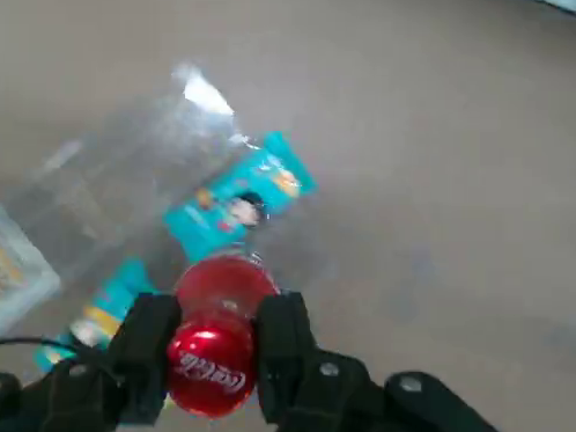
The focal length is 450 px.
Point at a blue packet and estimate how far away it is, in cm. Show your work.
Location: (261, 185)
Opposite edges: (179, 241), (296, 157)
Apparent size = √((296 - 179)² + (241 - 157)²) = 144 px
Physical size ≈ 12.0 cm
Distance = focal length · physical size / apparent size = 450 · 12.0 / 144 = 37.5 cm
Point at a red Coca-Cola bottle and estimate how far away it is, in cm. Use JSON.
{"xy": [205, 353], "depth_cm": 11.6}
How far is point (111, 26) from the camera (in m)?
0.479
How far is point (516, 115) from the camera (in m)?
0.480
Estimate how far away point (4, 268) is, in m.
0.298
